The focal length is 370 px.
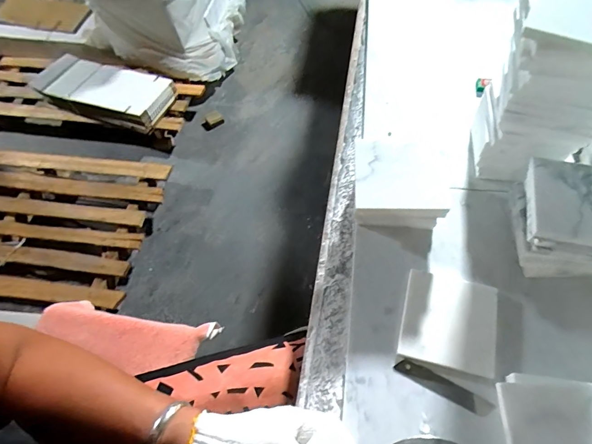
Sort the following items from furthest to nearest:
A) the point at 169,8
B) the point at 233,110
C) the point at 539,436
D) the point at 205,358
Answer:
the point at 233,110, the point at 169,8, the point at 205,358, the point at 539,436

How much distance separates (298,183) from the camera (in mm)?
1437

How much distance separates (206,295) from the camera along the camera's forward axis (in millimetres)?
1258

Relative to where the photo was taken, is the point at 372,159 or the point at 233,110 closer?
the point at 372,159

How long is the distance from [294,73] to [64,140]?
2.951ft

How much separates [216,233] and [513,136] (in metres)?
1.120

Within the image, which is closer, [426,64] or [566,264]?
[566,264]

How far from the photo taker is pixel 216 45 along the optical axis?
1.422 m

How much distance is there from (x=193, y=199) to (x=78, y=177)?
0.365m

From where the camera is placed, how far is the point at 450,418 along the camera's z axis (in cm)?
35.7

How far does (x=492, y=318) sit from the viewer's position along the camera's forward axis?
39.1 cm

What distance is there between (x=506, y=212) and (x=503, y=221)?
1.6 cm

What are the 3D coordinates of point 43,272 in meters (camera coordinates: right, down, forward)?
(-0.754, 0.153, 1.184)

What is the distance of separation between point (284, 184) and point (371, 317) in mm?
1073

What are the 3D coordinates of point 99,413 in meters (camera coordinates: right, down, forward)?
(-0.161, 0.158, 0.321)

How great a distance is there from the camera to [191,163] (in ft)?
4.687

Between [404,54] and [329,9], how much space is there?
3.290 ft

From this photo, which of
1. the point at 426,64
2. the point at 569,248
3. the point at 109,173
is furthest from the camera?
the point at 109,173

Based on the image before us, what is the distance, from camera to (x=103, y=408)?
1.055 feet

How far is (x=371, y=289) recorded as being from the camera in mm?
433

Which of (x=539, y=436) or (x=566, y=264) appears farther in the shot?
(x=566, y=264)

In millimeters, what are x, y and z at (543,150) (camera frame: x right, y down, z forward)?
(296, -85, 410)

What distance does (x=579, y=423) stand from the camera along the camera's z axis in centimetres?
30.2
